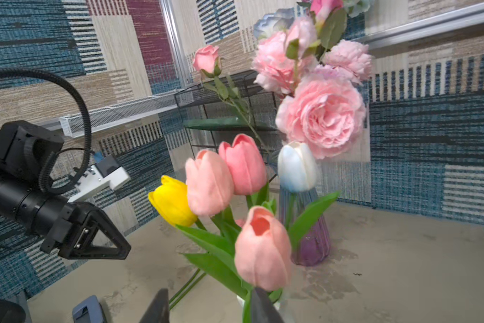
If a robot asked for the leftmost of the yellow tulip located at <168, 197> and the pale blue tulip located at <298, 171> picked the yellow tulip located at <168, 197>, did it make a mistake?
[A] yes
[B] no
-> B
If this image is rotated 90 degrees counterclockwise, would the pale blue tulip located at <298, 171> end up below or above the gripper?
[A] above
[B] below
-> A
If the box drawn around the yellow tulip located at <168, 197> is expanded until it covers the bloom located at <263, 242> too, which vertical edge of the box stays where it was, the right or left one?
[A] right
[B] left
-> B
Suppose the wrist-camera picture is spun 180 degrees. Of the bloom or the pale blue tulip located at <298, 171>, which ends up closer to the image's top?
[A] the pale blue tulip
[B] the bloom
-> B
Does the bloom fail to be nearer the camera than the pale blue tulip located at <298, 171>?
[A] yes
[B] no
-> B
